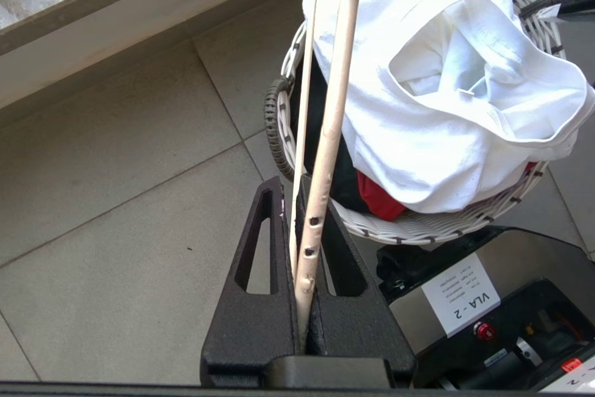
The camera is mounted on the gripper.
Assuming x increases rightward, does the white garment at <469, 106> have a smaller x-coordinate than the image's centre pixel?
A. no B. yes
A. no

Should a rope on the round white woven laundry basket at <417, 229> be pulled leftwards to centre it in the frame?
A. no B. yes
B. yes

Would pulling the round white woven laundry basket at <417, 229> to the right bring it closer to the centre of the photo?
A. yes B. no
B. no

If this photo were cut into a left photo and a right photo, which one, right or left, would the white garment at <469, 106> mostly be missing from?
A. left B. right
A. left

